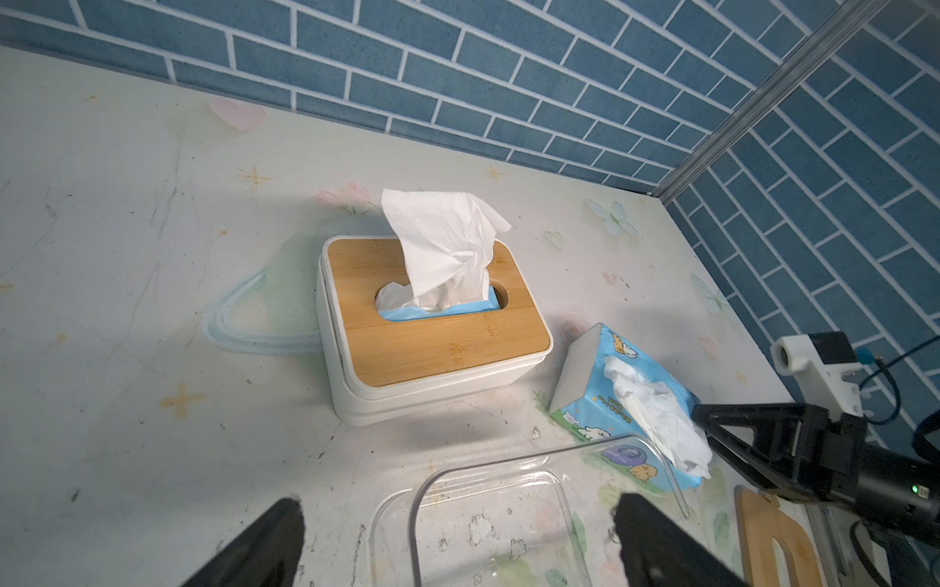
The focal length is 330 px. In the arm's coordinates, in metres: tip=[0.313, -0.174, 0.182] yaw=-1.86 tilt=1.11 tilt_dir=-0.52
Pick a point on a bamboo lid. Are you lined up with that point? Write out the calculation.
Bamboo lid: at (437, 330)
Going straight down, the gripper lands at: (357, 531)
Error right in the picture ~ 0.027 m
Error up in the picture ~ 0.116 m
Picture right, in the arm's axes = (cos(yaw), sin(yaw)) = (cos(-1.86), sin(-1.86)) = (-0.285, -0.958)
Picture up, in the arm's axes = (-sin(yaw), cos(yaw)) = (0.958, -0.285)
Move = error right * picture right + error up * picture up = 0.027 * (-0.285, -0.958) + 0.116 * (0.958, -0.285) = (0.103, -0.059) m
New position = tip + move = (0.313, -0.174) + (0.103, -0.059) = (0.416, -0.233) m
Length of the move = sqrt(0.103**2 + (-0.059)**2) = 0.119 m
Lined up (within 0.02 m)? 0.119 >= 0.02, so no
